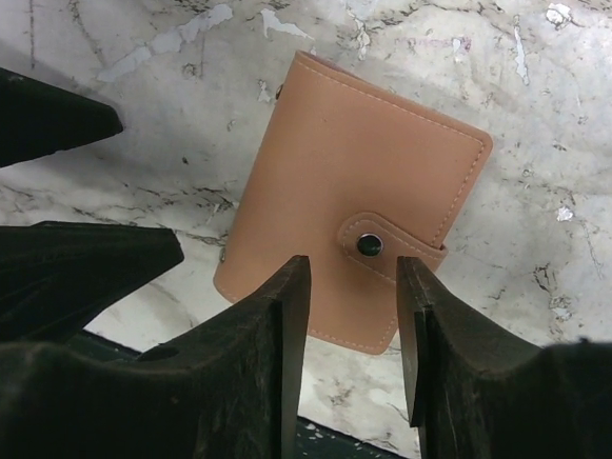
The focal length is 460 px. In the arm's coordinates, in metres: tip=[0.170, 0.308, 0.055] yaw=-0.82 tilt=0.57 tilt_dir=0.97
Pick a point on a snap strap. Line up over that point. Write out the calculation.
Snap strap: at (374, 242)
Where the gripper would land: (366, 234)
Error right in the picture ≈ 0.003 m
Error up in the picture ≈ -0.003 m
Picture right, in the arm's axes = (cos(yaw), sin(yaw)) = (cos(-0.82), sin(-0.82)) = (0.682, -0.731)
Picture up, in the arm's axes = (-sin(yaw), cos(yaw)) = (0.731, 0.682)
Move = error right × picture right + error up × picture up = 0.003 × (0.682, -0.731) + (-0.003) × (0.731, 0.682) = (0.000, -0.004) m
Goal = tip + move = (0.170, 0.308) + (0.000, -0.004) = (0.170, 0.304) m
Distance to move = √(0.000² + (-0.004)²) = 0.004 m
Already lined up (within 0.02 m)? 0.004 < 0.02, so yes
